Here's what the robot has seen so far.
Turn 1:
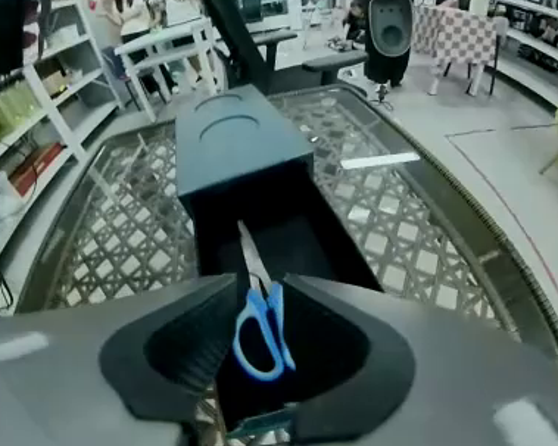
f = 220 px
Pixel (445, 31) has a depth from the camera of 111.8 cm.
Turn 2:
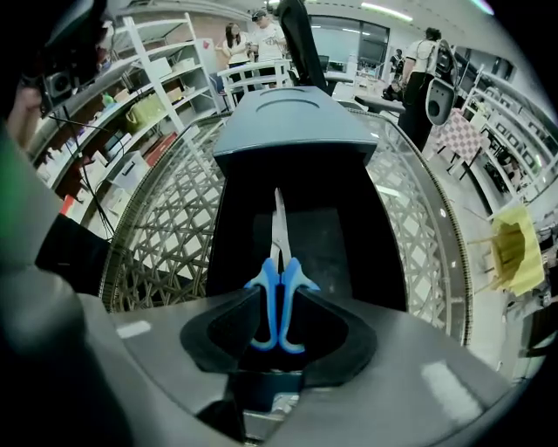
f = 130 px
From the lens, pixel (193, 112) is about 176.8 cm away.
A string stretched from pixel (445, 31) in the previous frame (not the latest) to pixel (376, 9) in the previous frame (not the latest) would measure 66.7 cm.
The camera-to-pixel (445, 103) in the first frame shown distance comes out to 153.0 cm.
